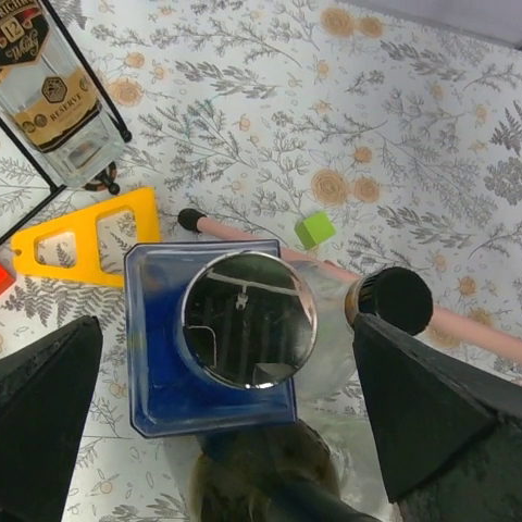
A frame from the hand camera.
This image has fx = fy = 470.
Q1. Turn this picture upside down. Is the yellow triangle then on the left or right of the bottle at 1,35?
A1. left

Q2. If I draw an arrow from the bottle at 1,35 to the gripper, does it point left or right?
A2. right

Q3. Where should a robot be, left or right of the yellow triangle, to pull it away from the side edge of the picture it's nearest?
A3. right

